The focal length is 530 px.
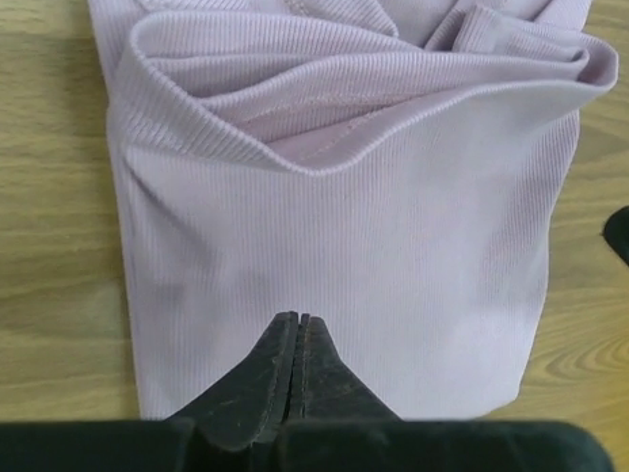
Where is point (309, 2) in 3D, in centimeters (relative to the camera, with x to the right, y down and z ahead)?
(-0.2, -7.6, 17.7)

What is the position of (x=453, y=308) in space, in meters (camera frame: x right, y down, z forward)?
(0.064, 0.033, 0.241)

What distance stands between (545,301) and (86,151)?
248mm

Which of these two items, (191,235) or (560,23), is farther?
(560,23)

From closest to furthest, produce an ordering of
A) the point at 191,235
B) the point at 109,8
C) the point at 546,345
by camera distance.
1. the point at 109,8
2. the point at 191,235
3. the point at 546,345

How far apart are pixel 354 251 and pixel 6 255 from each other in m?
0.117

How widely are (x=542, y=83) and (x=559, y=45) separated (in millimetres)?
24

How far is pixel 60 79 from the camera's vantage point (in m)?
0.151

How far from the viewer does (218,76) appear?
162 mm

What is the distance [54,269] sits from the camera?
16.2cm

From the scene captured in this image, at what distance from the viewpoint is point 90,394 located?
0.582 feet

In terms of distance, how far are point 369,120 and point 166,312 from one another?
3.76 inches

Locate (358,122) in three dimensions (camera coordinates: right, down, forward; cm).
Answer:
(1.5, -3.9, 18.7)

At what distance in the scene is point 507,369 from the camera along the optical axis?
10.70 inches

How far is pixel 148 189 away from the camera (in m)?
0.160

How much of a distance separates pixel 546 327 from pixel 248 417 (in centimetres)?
27.0

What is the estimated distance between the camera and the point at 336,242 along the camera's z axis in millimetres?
200

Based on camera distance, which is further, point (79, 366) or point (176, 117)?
point (79, 366)

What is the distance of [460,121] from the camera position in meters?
0.209

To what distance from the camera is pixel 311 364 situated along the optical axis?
10.1 centimetres

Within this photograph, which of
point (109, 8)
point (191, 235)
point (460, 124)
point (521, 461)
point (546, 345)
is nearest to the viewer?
point (521, 461)

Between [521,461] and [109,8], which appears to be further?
[109,8]

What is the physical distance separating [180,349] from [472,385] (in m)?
0.158
